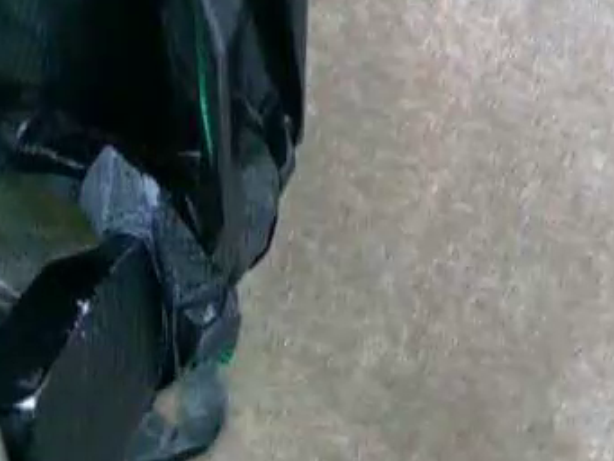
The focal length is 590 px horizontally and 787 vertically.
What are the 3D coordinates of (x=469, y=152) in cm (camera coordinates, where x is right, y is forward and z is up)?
(9.9, 34.9, 3.6)

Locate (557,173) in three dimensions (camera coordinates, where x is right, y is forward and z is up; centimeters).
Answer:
(15.5, 34.7, 2.6)

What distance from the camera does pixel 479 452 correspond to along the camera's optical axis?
1.040 ft

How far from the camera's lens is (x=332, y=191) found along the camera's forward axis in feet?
1.127

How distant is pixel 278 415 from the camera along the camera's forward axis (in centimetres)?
32.1

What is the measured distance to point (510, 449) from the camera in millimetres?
317

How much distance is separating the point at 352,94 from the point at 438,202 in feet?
0.235

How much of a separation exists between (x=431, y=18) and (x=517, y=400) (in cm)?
18.3

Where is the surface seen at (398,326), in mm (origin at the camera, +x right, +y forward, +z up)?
(52, 329, -41)

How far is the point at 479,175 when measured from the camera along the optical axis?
1.136ft

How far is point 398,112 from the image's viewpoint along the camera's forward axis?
35.3 cm

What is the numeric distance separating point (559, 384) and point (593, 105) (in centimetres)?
13.6

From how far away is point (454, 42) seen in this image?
1.187ft

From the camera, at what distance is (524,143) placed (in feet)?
1.150

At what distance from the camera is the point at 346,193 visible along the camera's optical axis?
1.126 ft

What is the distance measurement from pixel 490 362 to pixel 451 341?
25 millimetres

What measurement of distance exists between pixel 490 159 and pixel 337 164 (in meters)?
0.094

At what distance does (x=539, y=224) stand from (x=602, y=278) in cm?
4.5
